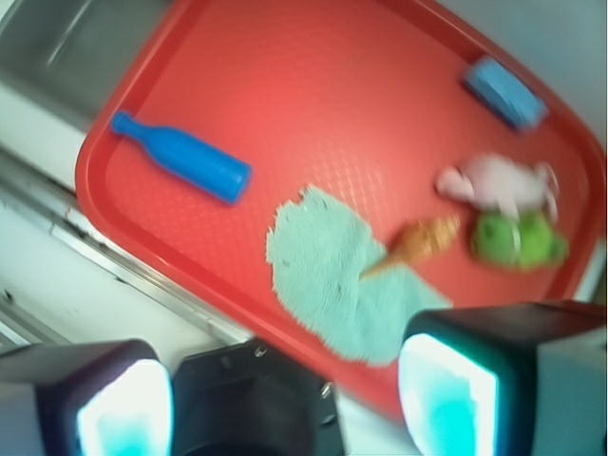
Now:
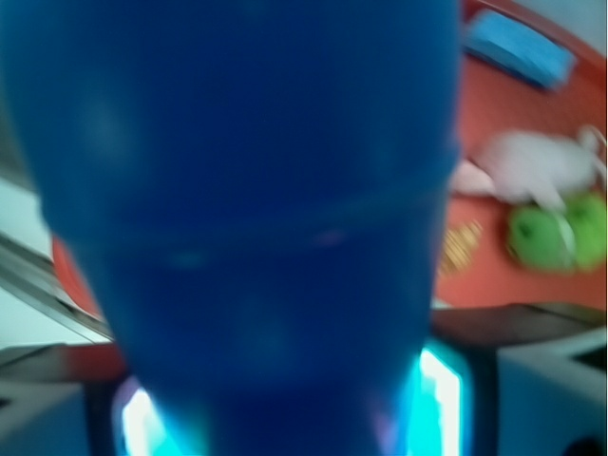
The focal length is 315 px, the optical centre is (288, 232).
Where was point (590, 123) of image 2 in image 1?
[546, 161]
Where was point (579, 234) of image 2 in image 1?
[525, 241]
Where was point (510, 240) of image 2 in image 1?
[475, 237]
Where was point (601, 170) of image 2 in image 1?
[549, 197]
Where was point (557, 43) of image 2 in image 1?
[534, 94]
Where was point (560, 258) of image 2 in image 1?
[509, 257]
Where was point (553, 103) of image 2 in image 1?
[521, 140]
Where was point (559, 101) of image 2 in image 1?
[525, 139]
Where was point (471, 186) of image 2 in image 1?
[458, 191]
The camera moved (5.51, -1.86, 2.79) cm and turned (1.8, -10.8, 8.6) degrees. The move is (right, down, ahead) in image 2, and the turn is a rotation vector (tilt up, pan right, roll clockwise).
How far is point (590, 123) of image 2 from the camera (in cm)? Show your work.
Match in image 1: (546, 161)
Lens distortion: too large to triangulate
Estimated depth ≈ 17.9 cm
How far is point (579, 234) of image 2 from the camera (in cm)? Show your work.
Match in image 1: (525, 241)
Lens distortion: too large to triangulate
Estimated depth ≈ 15.2 cm
